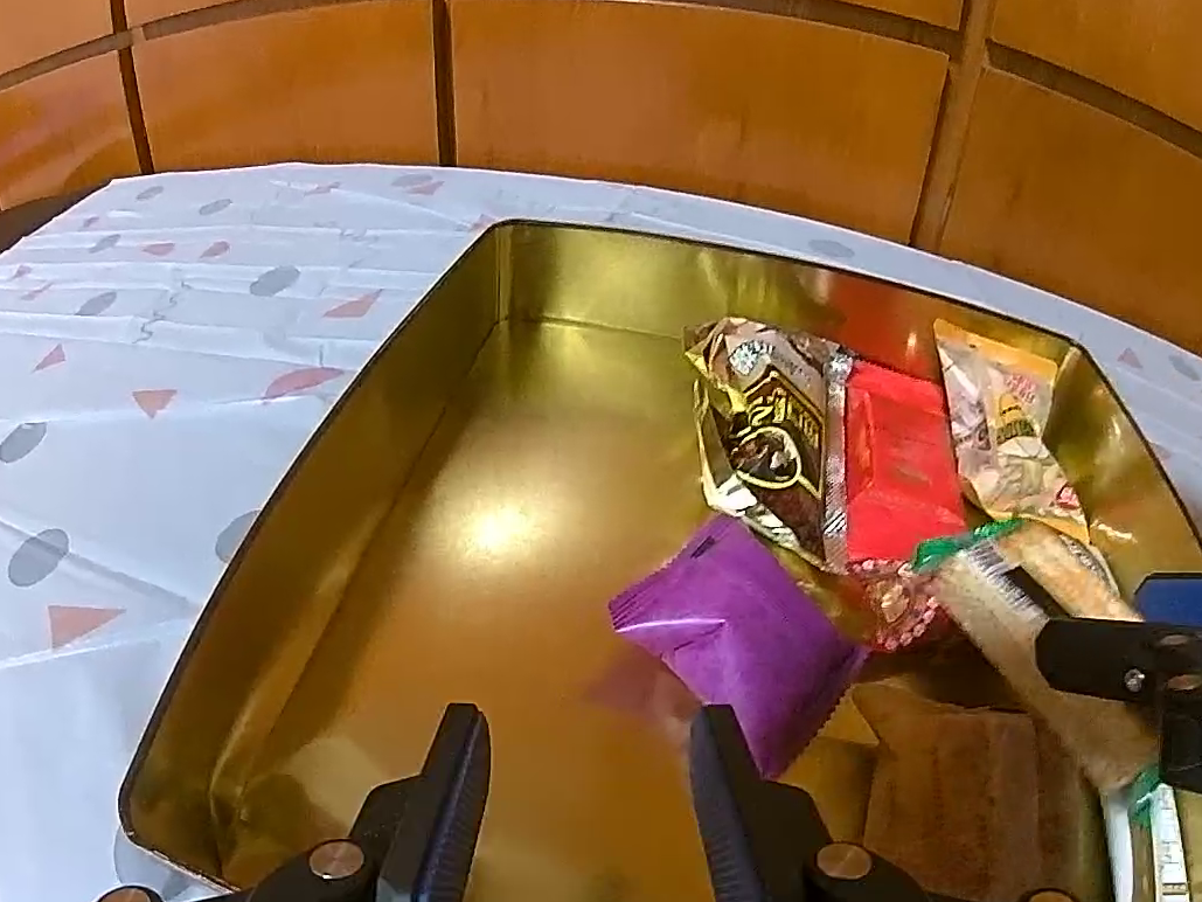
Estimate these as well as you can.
How far away does the purple packet sit from the point where this was shot (centimeters)? Reply in plain English. Close to 17.1 centimetres.
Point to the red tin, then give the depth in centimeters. I'd need a view that shows the red tin, and this one doesn't.
At which pixel can you see a gold tin, and how far away, in centimeters? (324,535), 19.8 centimetres
